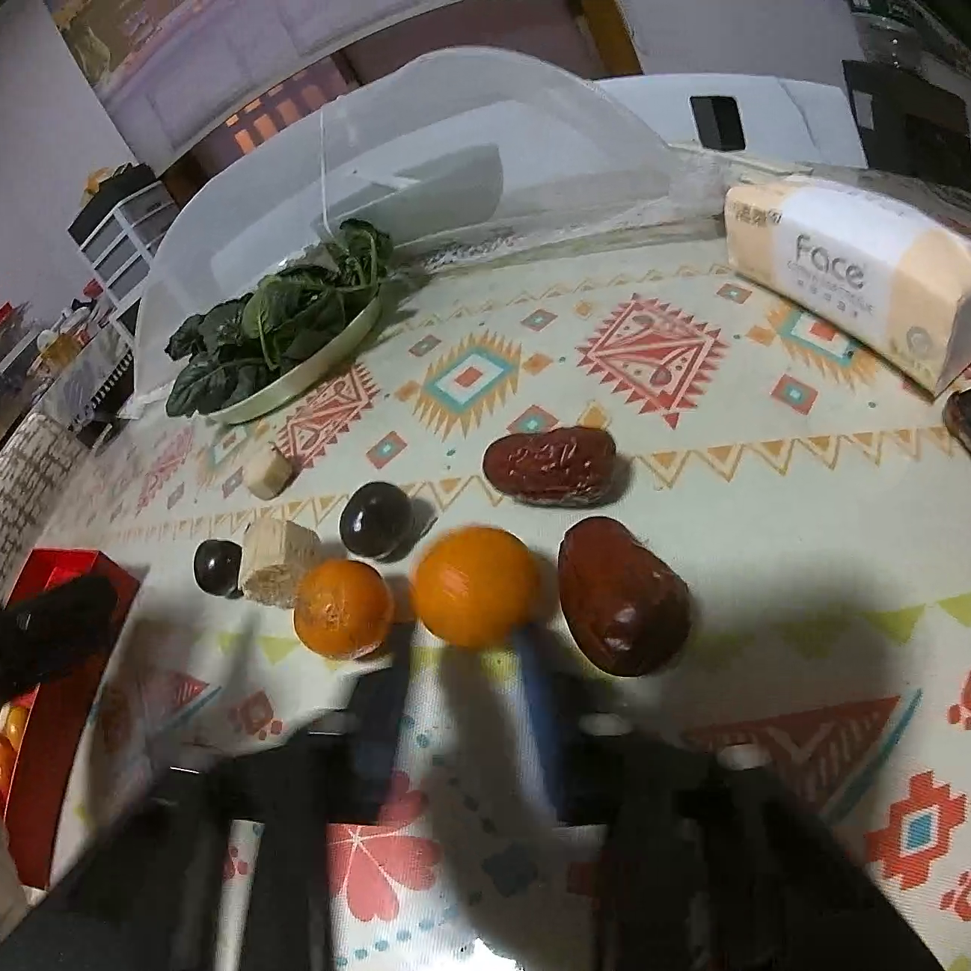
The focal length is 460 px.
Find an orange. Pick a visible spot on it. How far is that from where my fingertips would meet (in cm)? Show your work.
Where the fingertips would meet: at (465, 642), depth ≈ 12.9 cm
Orange: at (474, 586), depth ≈ 11.2 cm
Ahead = object depth - fingertip depth = 11.2 - 12.9 = -1.7 cm
Right of the fingertips ≈ 0.2 cm
Down from the fingertips ≈ -1.9 cm
Total distance = √(ahead² + right² + down²) = √((-1.7)² + 0.2² + (-1.9)²) = 2.6 cm
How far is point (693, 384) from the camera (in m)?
0.166
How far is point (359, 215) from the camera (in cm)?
28.1
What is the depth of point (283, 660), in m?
0.160
